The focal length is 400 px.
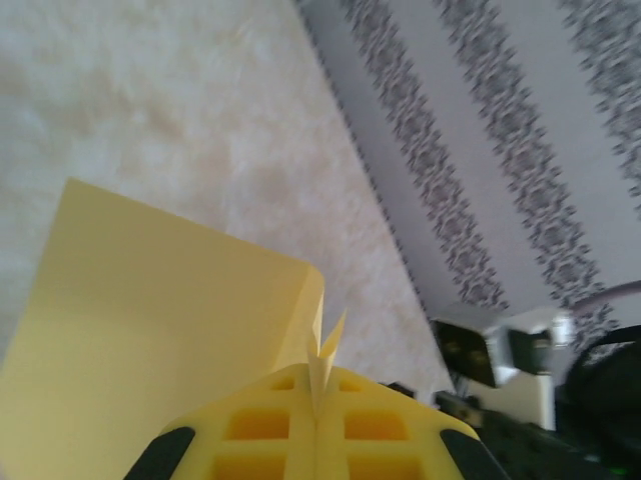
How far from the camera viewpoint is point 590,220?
1.799 feet

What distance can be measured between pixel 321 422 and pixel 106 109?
0.312 m

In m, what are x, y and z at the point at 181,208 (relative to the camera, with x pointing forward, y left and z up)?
(0.326, 0.109, 0.029)

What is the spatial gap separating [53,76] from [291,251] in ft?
0.823

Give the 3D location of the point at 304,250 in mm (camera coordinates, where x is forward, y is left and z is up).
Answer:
(439, 10, -8)

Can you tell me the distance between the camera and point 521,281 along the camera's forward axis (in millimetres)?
617

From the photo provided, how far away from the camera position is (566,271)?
22.82 inches

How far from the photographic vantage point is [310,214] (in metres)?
0.469

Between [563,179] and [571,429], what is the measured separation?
411 mm

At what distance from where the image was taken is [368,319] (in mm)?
496

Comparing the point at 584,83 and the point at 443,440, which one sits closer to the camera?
the point at 443,440

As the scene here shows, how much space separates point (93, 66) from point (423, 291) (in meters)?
0.588

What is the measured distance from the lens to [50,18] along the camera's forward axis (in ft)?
0.933

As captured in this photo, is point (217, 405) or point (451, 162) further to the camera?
point (451, 162)

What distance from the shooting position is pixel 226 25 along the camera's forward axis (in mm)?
450

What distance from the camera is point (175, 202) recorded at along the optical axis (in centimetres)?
32.3

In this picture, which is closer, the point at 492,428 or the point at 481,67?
the point at 492,428

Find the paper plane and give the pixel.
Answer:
[150,330]
